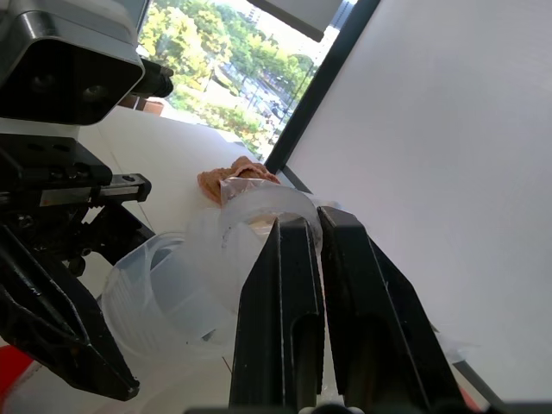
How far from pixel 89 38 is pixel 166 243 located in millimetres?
84

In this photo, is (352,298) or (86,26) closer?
(352,298)

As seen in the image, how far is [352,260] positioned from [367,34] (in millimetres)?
956

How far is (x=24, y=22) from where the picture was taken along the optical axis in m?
0.10

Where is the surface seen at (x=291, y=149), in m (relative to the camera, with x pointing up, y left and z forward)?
(0.168, -0.056, 1.005)

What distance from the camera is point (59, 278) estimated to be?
10.3cm

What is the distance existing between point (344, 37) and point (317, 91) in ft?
0.51

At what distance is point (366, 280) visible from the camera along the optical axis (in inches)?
2.54

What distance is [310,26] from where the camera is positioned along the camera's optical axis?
3.118ft

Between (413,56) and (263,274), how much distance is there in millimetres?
875

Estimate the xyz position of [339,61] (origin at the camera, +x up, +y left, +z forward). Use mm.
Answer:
(395, -183, 921)

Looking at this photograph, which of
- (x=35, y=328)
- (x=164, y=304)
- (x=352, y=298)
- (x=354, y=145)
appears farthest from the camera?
(x=354, y=145)

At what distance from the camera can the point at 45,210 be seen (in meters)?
0.13

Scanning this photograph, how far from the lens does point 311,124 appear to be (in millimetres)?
963

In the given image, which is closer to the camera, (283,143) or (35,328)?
(35,328)

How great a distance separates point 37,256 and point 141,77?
0.244ft

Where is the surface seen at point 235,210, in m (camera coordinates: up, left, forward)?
(-0.001, 0.012, 0.113)

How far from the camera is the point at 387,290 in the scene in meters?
0.06

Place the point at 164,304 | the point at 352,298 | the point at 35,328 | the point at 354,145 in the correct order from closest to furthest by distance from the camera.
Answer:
the point at 352,298 → the point at 35,328 → the point at 164,304 → the point at 354,145

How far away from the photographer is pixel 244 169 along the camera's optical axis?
23.02 inches

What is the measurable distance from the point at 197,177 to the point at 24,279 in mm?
502

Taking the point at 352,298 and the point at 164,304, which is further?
the point at 164,304

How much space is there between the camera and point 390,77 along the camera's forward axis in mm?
819
